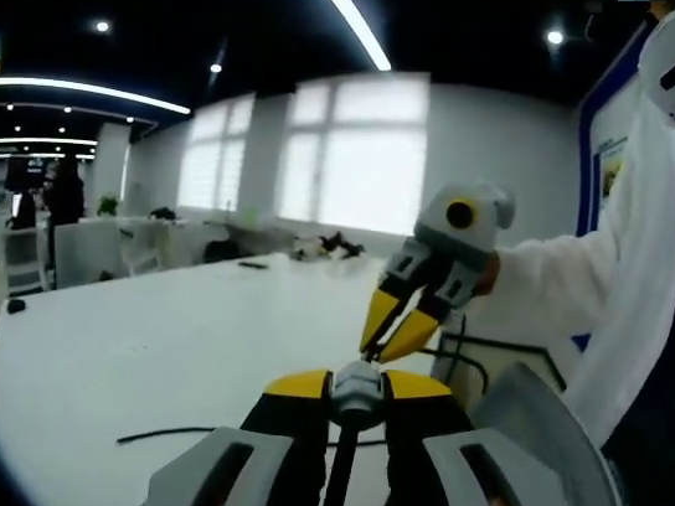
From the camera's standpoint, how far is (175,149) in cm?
370.7

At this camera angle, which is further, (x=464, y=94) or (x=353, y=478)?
(x=464, y=94)

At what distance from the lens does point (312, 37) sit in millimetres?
2099

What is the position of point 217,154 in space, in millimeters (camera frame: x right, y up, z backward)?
(-1726, 1395, -3287)

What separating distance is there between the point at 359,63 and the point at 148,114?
4001mm

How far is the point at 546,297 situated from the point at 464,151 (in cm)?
227.6

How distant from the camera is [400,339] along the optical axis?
163mm

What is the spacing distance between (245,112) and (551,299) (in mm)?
3749

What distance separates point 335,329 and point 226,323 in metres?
0.333

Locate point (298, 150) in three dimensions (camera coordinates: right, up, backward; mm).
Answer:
(-451, 1149, -2781)

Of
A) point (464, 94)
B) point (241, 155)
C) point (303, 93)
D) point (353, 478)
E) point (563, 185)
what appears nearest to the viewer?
point (353, 478)

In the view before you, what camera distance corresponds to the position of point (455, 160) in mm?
2134

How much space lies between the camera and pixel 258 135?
2.982m

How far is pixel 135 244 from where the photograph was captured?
188.2 cm

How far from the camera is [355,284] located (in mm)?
1313

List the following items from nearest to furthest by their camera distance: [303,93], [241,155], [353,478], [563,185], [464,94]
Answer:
1. [353,478]
2. [563,185]
3. [464,94]
4. [303,93]
5. [241,155]

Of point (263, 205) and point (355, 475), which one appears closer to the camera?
point (355, 475)

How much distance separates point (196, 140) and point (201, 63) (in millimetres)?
1295

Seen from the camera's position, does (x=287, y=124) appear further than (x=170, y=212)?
No

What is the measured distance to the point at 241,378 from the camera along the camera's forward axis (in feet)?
1.563

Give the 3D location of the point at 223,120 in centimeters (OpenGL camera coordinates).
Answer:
(-167.1, 189.7, -320.6)

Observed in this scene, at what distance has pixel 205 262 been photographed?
1.584 meters

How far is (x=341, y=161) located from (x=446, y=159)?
1.049 meters
